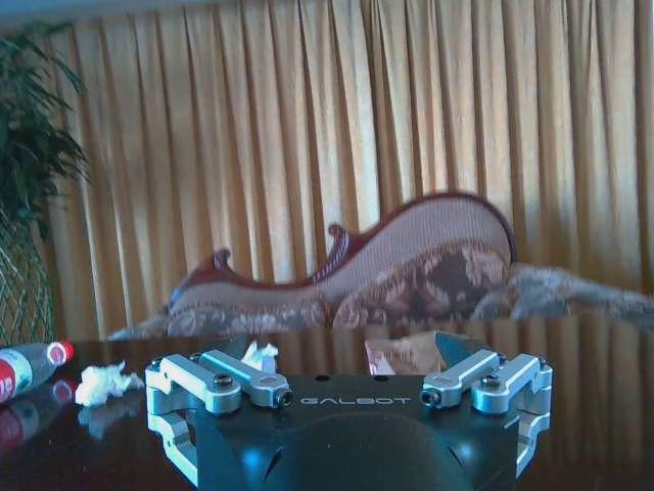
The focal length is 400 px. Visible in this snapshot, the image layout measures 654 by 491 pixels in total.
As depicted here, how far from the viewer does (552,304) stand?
1020 mm

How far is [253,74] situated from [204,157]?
1.914ft

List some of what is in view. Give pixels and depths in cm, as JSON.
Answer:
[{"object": "bottle", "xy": [30, 369], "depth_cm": 52.7}, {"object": "wrapper", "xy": [404, 354], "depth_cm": 42.7}, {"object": "paper wad", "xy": [105, 382], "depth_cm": 48.9}]

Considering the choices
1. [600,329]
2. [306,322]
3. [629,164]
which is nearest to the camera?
[600,329]

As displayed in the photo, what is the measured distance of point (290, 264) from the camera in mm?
2465

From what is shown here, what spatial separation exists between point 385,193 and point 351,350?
6.180ft

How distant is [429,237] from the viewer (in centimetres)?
177.8

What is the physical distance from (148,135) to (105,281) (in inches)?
38.86

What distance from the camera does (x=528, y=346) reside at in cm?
55.9

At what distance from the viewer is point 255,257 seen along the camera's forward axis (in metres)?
2.50

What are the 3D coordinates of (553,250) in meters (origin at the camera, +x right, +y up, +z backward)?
(1.371, -0.013, -2.360)

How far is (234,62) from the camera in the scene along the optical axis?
7.918 feet

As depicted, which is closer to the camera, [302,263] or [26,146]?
[26,146]

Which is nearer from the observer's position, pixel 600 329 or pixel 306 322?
pixel 600 329

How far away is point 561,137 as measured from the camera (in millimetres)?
2301

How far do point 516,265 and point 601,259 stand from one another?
3.436ft

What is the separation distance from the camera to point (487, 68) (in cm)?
231.4

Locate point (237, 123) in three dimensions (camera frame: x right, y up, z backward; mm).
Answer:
(-518, 763, -2442)
